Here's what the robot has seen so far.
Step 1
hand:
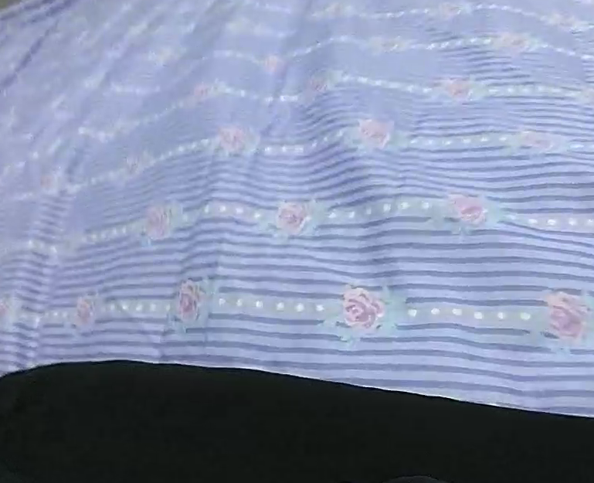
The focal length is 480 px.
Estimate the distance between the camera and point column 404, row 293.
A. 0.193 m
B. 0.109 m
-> A.
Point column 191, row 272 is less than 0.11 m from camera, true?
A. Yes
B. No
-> B.
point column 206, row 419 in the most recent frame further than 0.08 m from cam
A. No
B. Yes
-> B.
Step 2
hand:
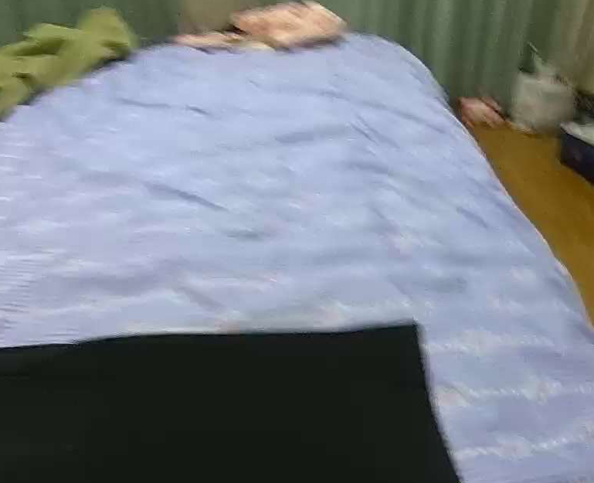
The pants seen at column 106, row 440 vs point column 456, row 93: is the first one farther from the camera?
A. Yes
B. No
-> B.
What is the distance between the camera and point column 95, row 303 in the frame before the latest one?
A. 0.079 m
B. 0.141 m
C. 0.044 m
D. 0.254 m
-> D.
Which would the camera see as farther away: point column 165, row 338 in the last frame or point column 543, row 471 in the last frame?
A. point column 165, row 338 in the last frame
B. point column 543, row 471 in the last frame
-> A.
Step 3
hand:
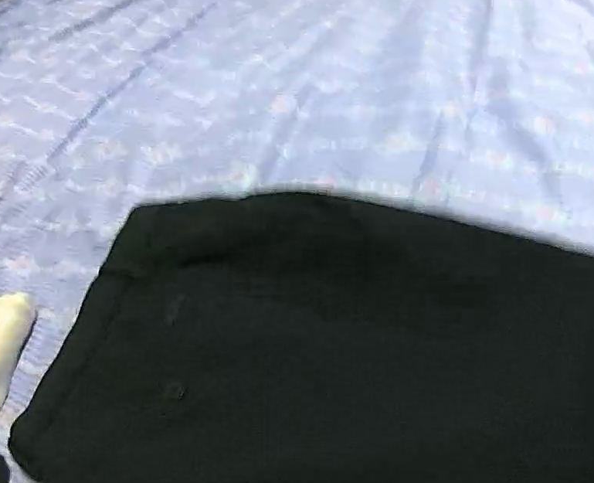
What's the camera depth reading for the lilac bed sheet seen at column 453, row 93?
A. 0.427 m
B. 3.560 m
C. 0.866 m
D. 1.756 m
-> A.
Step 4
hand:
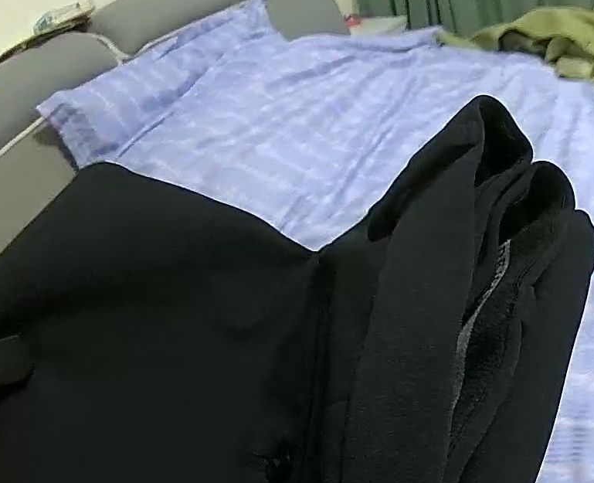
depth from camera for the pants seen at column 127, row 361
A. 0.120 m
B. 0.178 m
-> B.
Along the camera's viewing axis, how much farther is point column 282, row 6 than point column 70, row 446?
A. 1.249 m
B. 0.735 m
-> A.
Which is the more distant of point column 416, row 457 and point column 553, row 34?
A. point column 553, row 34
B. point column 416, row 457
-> A.
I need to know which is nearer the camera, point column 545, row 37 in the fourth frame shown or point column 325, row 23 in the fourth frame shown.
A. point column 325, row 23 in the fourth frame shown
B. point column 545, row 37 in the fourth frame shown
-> B.
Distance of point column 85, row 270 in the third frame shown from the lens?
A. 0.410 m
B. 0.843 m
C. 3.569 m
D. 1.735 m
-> A.
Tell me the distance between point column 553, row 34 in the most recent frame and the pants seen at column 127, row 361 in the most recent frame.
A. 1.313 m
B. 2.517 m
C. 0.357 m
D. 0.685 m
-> A.
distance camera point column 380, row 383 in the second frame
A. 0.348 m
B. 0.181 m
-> A.
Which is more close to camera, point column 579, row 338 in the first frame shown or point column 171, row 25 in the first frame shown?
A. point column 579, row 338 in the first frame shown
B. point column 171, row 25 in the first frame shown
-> A.
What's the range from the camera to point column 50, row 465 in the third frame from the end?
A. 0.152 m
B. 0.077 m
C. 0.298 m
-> C.
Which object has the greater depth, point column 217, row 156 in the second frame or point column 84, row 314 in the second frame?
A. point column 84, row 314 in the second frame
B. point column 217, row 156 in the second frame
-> B.
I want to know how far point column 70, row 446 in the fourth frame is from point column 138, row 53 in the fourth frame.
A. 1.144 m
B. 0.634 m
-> A.
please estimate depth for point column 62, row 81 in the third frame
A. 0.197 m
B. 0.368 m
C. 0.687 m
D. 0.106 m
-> C.
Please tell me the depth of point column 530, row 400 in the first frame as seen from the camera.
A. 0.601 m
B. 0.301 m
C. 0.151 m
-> C.
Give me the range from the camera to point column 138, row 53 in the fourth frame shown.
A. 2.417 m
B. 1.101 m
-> B.
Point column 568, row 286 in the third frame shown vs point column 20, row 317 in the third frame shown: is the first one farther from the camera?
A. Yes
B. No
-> B.
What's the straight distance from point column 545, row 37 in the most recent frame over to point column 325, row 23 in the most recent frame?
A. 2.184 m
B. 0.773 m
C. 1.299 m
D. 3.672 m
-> B.
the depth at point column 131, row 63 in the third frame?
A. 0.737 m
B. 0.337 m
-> A.
